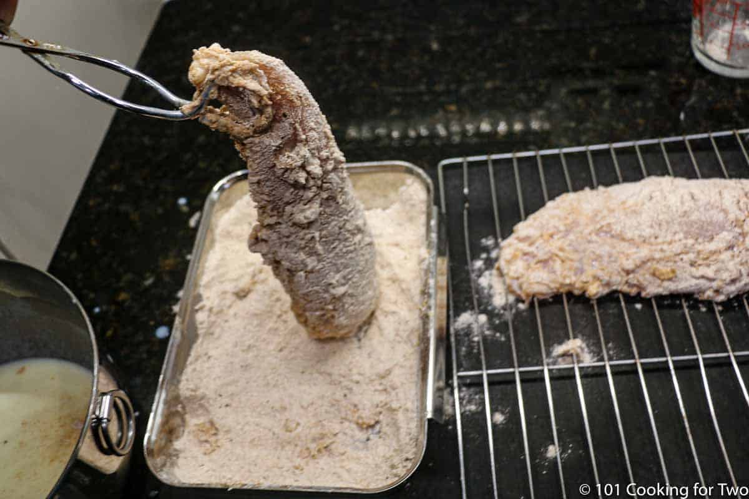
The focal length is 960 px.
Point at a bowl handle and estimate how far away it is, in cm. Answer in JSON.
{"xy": [122, 418], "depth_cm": 66.8}
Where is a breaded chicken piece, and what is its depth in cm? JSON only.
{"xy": [294, 187], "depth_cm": 65.0}
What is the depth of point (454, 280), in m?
0.790
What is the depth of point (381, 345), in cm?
73.0
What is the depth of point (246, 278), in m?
0.778
